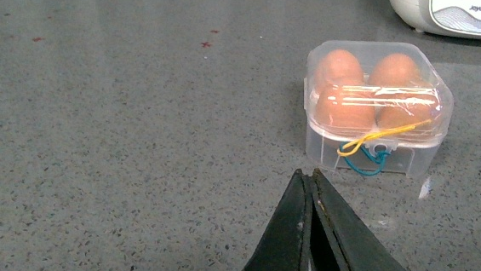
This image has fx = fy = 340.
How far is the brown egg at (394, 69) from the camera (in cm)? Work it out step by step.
Physical size ~ 3.4 cm
Endpoints: (374, 69), (418, 69)
Size in the image = 418 - 374 = 44 px
Distance = focal length * physical size / size in the image = 340 * 3.4 / 44 = 26.3 cm
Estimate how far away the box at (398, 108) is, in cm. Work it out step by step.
Physical size ~ 9.8 cm
Endpoints: (305, 107), (452, 109)
Size in the image = sqrt((452 - 305)**2 + (109 - 107)**2) = 147 px
Distance = focal length * physical size / size in the image = 340 * 9.8 / 147 = 22.7 cm
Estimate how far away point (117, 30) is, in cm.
45.9
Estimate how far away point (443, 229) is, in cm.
20.9
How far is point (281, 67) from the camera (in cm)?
38.5
